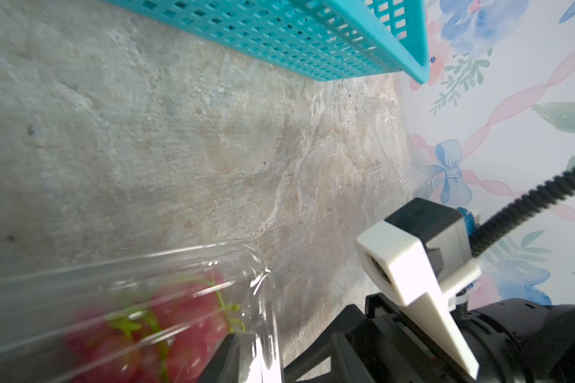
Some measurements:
- The teal basket at (331, 29) sideways from the fingers: how far (centimeters)? Count right as positive.
= 2.7
- Compute the lateral displacement of the container at (35, 343) from the center of the fingertips. (Unit: centimeters) Use signs: + is right.
= -10.5
- What is the depth gap between the gripper fingertips and the container at (35, 343), along the approach direction only (centimeters)?
= 0.5
- Along the approach direction, how far must the gripper still advance to reach the teal basket at (331, 29) (centimeters)?
= 11.3
- Along the gripper frame's vertical axis, how far is the teal basket at (331, 29) from where the gripper points (centimeters)? Count down as positive.
= -10.9
